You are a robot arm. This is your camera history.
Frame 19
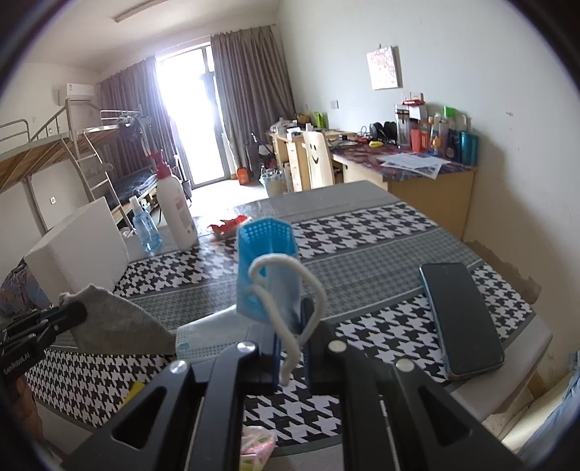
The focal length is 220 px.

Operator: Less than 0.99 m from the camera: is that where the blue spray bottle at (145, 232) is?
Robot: Yes
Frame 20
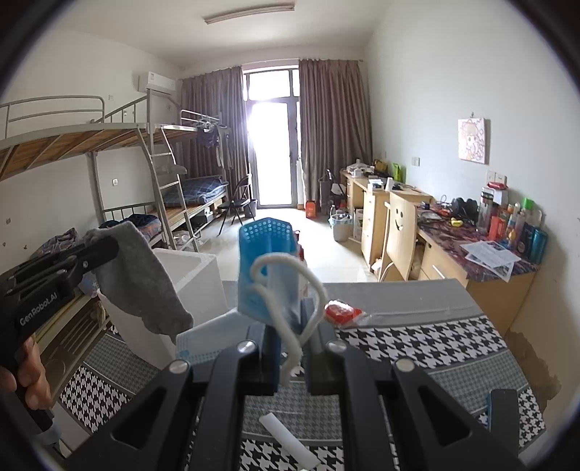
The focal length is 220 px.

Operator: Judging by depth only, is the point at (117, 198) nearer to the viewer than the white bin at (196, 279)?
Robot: No
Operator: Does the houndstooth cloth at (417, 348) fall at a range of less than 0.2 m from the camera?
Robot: No
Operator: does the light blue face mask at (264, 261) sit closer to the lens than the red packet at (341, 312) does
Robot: Yes
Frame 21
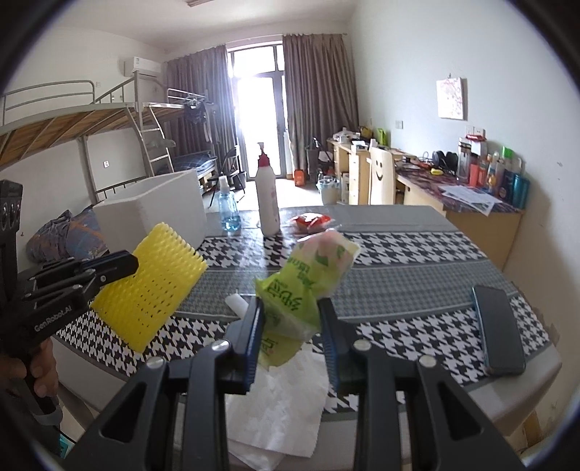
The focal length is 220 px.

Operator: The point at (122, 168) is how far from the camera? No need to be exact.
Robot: The point at (122, 168) appears at a camera distance of 2.30 m.
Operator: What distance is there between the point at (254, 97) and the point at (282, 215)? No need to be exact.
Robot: The 3D distance between the point at (254, 97) and the point at (282, 215) comes to 3.69 m.
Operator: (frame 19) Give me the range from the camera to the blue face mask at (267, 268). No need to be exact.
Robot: From where the picture was taken, the blue face mask at (267, 268) is about 0.08 m away.
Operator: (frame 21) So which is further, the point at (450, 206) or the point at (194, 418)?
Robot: Of the point at (450, 206) and the point at (194, 418), the one with the larger depth is the point at (450, 206).
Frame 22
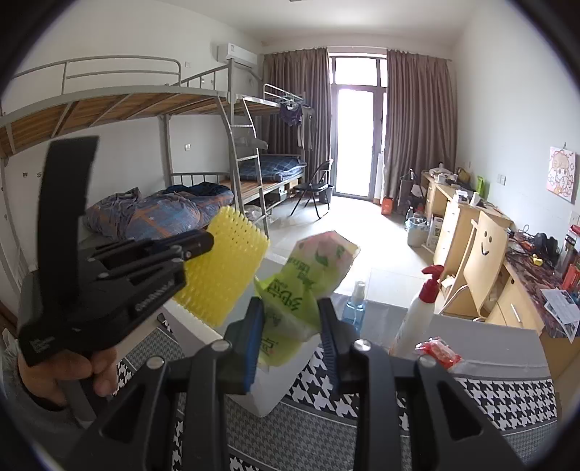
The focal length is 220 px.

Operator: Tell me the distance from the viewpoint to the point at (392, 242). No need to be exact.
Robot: The scene depth at the point at (392, 242) is 2.33 m.
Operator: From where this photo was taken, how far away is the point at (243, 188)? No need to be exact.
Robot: The point at (243, 188) has a depth from the camera of 2.38 m.
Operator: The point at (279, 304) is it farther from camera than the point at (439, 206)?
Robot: No
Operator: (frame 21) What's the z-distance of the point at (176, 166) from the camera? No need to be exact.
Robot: In camera coordinates, the point at (176, 166) has a depth of 3.07 m.
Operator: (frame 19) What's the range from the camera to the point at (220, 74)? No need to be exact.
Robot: In camera coordinates, the point at (220, 74) has a depth of 2.64 m.
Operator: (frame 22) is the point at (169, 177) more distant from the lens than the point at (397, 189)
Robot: No
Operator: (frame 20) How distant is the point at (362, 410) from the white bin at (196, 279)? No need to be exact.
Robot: The segment joining the white bin at (196, 279) and the point at (362, 410) has a length of 0.32 m.
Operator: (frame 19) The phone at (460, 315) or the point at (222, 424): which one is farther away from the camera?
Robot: Comparing the point at (222, 424) and the phone at (460, 315), the more distant object is the phone at (460, 315).
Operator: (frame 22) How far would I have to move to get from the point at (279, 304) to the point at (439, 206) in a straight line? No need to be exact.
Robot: The segment joining the point at (279, 304) and the point at (439, 206) has a length of 2.57 m.
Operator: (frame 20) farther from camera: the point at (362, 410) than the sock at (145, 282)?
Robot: No
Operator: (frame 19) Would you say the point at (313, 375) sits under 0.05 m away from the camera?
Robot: No
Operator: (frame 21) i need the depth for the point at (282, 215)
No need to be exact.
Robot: The photo places the point at (282, 215) at a depth of 0.56 m.
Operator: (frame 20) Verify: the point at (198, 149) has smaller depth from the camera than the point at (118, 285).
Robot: No
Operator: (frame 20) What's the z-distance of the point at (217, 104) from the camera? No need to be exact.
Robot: The point at (217, 104) has a depth from the camera of 3.12 m.
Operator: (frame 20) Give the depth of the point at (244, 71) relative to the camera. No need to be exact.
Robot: The distance between the lens and the point at (244, 71) is 2.93 m.
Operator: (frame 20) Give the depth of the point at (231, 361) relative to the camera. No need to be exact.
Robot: The distance from the camera to the point at (231, 361) is 0.07 m.
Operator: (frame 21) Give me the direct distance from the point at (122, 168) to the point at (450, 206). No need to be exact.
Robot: distance from the point at (122, 168) to the point at (450, 206) is roughly 3.47 m
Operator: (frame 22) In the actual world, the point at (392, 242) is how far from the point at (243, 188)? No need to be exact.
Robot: The point at (392, 242) and the point at (243, 188) are 1.77 m apart.
